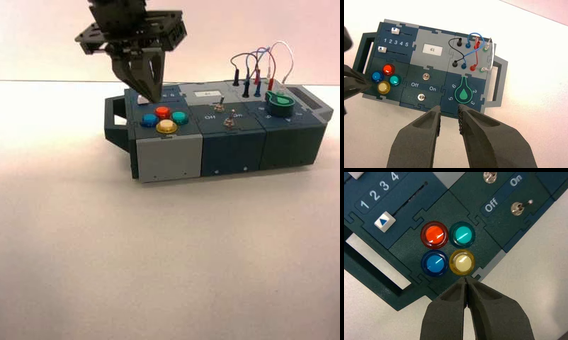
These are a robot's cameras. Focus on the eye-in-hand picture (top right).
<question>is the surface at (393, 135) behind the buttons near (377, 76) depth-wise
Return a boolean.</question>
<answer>True</answer>
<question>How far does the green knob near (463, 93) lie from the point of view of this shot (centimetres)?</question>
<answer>35.0 cm.</answer>
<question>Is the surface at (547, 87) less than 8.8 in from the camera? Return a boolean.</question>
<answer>False</answer>
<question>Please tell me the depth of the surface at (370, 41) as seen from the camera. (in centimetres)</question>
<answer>39.2 cm.</answer>
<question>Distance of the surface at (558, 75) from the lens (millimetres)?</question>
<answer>482 mm.</answer>
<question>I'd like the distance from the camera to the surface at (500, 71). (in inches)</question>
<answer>15.2 in.</answer>
